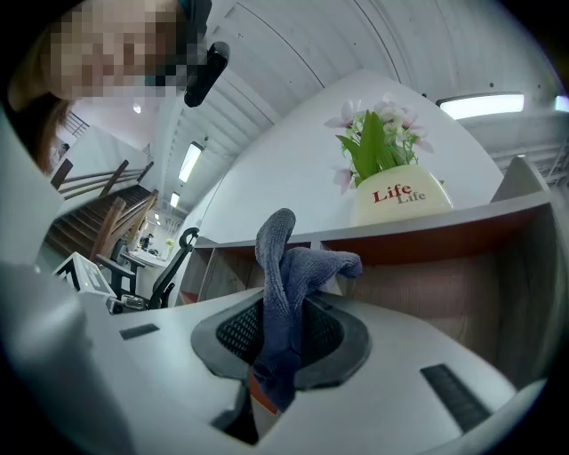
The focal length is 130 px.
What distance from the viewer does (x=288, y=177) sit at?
1.683 feet

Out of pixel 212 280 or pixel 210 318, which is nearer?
pixel 210 318

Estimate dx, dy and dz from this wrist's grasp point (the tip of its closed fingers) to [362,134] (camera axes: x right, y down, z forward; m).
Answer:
(0.093, -0.152, 0.015)

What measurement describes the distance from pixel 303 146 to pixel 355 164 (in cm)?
47.2

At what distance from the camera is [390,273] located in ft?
0.572

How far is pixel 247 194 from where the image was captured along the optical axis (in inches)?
28.93

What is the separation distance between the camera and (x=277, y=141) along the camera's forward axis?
876 mm

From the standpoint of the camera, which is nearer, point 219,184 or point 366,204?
point 366,204

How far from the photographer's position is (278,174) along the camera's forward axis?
58.6 centimetres

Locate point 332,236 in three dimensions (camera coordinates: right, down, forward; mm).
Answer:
(48, 13, 129)

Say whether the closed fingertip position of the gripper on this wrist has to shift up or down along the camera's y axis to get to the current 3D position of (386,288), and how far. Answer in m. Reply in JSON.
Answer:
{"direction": "down", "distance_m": 0.049}

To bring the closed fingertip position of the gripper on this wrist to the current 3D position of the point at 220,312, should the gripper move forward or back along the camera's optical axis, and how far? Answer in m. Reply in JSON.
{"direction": "back", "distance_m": 0.048}

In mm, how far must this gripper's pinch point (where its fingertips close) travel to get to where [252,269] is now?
325

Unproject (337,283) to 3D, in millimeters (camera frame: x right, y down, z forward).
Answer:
(68, 79, 159)

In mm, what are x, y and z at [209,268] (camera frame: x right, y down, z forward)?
(-199, 120, 318)

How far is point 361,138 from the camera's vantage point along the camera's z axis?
0.411 feet

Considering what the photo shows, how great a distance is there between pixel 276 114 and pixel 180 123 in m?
1.583

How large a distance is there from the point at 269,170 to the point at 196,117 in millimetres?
1857

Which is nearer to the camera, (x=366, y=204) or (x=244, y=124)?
(x=366, y=204)

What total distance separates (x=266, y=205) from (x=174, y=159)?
302.9cm

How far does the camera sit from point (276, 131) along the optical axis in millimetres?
1056

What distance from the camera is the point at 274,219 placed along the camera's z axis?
0.346ft

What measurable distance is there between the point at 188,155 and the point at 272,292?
2.405m

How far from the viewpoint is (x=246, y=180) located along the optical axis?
874 millimetres

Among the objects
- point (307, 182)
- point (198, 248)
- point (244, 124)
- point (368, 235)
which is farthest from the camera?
point (244, 124)

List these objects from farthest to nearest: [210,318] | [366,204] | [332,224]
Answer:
[332,224]
[366,204]
[210,318]

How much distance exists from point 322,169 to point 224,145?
6.803 feet
